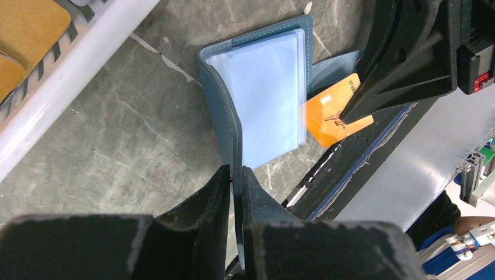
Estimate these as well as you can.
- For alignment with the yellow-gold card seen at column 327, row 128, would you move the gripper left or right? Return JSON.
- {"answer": "right"}
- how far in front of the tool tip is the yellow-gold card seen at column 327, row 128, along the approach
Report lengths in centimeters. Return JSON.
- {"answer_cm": 7.2}
